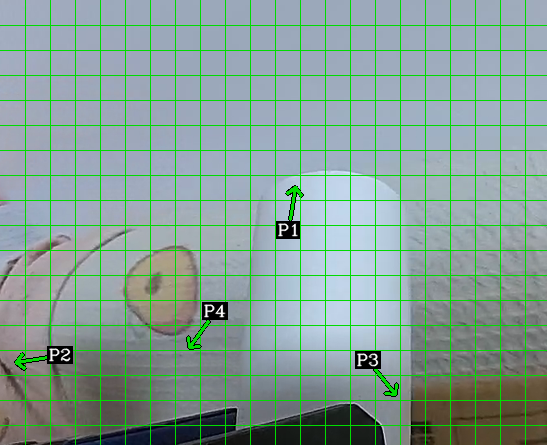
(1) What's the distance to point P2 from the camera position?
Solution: 0.384 meters.
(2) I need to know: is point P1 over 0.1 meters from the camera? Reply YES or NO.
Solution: YES.
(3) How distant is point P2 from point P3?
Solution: 0.380 meters.
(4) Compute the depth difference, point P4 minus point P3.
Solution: 0.182 meters.
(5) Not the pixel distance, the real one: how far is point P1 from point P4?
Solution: 0.186 meters.
